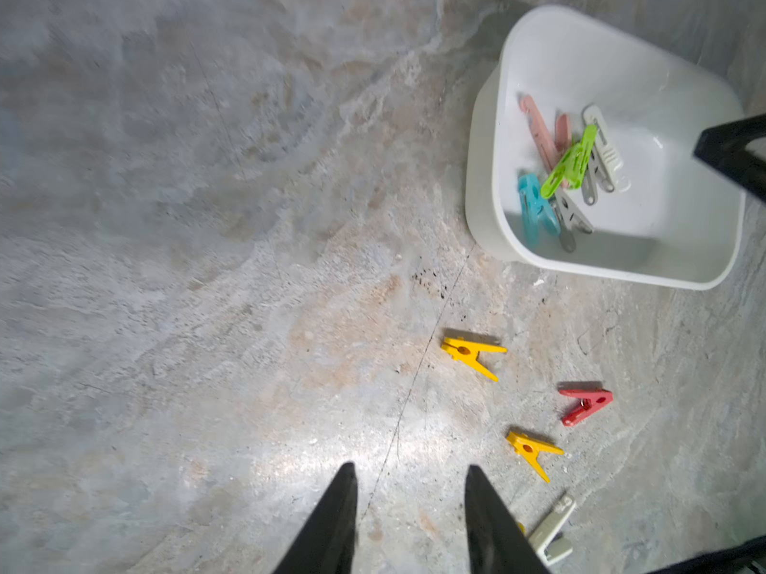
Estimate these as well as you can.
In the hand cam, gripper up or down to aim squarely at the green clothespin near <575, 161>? As shown by the wrist cam, the gripper reaches the green clothespin near <575, 161> in aim by moving up.
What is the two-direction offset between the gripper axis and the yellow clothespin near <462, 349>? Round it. The sideways and vertical offset from the gripper's axis to the yellow clothespin near <462, 349> is 0.04 m right and 0.07 m down.
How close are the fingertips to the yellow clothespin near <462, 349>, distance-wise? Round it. The straight-line distance between the gripper tips and the yellow clothespin near <462, 349> is 0.18 m.
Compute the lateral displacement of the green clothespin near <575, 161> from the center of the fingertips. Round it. The sideways correction needed to align the end effector with the green clothespin near <575, 161> is 0.14 m right.
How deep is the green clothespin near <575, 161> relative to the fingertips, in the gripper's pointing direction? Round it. In the pointing direction, the distance still to close between the jaws and the green clothespin near <575, 161> is 0.23 m.
